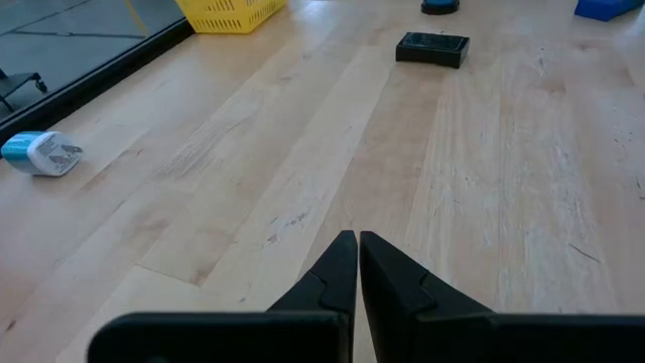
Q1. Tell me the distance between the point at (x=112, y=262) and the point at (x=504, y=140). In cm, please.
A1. 25.7 cm.

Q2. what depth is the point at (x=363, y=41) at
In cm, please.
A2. 36.3 cm.

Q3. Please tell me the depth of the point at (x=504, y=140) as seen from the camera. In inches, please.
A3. 8.6 in.

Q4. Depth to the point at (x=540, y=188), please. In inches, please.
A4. 7.3 in.

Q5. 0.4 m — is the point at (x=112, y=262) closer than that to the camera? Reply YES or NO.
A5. YES.

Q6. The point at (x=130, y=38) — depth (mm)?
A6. 3026 mm.

